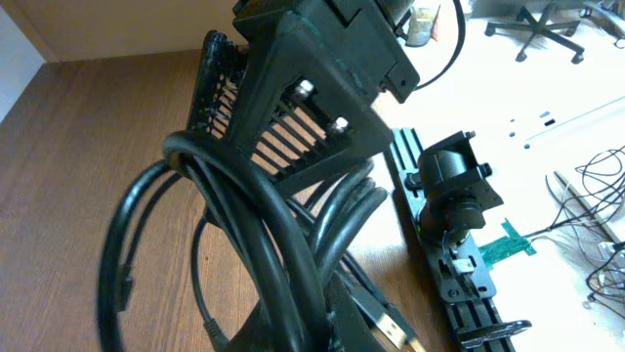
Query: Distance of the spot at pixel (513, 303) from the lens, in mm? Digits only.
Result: 1231
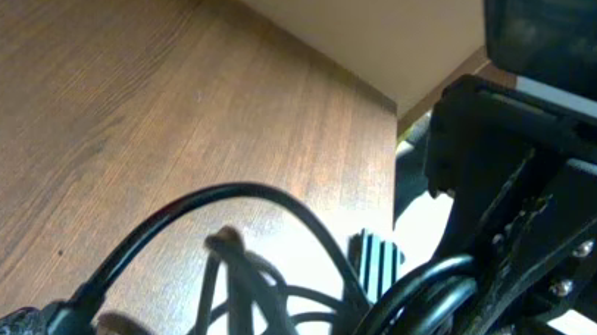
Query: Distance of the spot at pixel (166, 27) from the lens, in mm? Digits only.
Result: 669
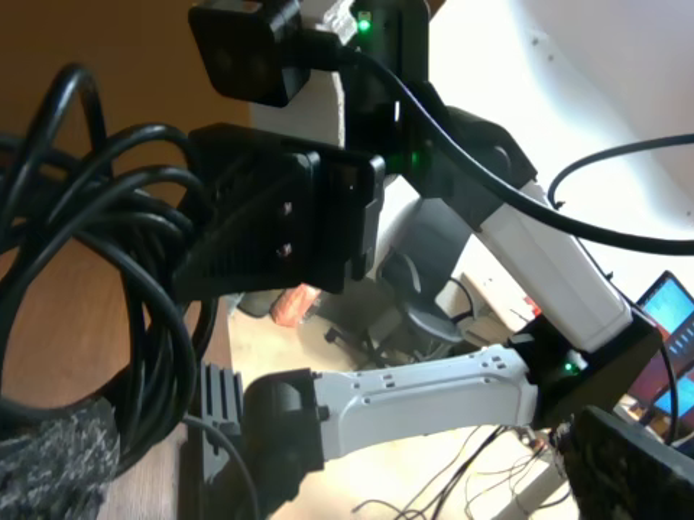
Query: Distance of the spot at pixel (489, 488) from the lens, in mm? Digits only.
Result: 2444
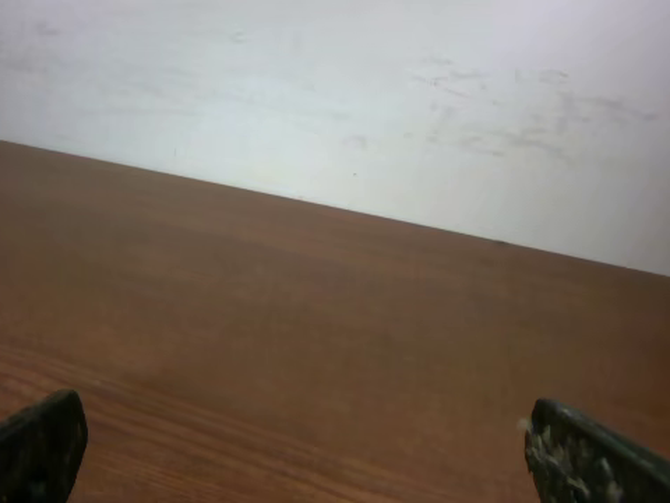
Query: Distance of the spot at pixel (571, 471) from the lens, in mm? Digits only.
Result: 83
